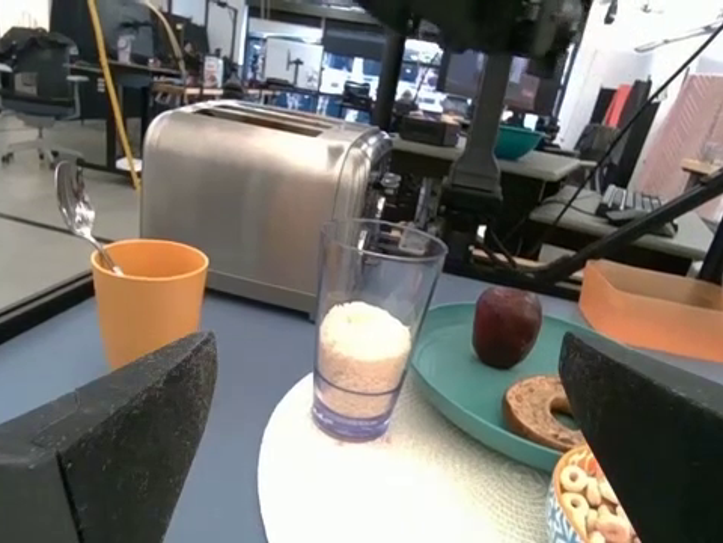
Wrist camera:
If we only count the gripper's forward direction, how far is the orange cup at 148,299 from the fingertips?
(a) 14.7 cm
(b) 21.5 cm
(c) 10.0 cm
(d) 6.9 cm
b

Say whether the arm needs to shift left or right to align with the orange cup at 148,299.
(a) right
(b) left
b

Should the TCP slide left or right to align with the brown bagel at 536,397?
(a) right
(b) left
a

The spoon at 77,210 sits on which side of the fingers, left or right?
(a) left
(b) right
a

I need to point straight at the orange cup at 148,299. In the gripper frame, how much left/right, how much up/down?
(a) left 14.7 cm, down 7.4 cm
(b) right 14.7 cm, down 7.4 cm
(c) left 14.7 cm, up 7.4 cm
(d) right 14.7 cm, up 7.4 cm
a

